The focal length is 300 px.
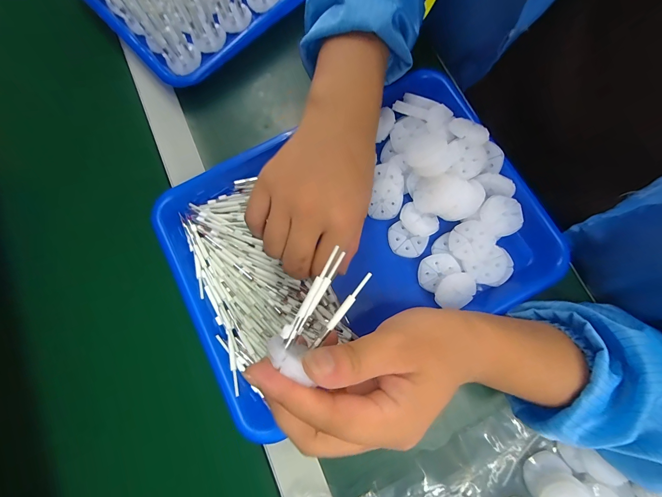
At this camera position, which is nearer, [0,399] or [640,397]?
[640,397]

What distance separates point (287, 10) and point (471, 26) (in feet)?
0.702

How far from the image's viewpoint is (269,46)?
36.1 centimetres

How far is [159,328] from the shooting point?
2.625 ft

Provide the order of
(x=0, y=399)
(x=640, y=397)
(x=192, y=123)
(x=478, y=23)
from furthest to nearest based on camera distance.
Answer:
1. (x=0, y=399)
2. (x=192, y=123)
3. (x=478, y=23)
4. (x=640, y=397)

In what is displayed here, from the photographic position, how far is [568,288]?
0.957 feet

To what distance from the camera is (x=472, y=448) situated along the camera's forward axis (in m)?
0.256

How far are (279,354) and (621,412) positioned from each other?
0.220m

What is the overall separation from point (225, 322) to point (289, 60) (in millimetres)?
311

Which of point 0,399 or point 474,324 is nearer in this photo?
point 474,324

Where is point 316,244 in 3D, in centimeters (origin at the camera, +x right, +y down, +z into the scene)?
(-1.1, -0.3, 22.6)

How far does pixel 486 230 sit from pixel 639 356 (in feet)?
0.425

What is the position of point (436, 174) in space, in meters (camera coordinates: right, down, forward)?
(0.095, -0.067, 0.266)

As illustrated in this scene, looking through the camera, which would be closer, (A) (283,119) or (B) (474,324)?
(B) (474,324)

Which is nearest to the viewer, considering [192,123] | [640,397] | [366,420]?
[366,420]

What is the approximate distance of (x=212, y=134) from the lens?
1.078 feet

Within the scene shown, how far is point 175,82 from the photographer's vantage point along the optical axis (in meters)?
0.318

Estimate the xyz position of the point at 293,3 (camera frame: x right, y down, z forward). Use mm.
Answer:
(-45, -295, 355)

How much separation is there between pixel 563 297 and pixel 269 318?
28.8 cm

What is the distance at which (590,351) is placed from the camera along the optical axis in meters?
0.205

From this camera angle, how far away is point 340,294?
28.7cm

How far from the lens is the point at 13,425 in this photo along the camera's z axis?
573 mm

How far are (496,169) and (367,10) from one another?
0.179m
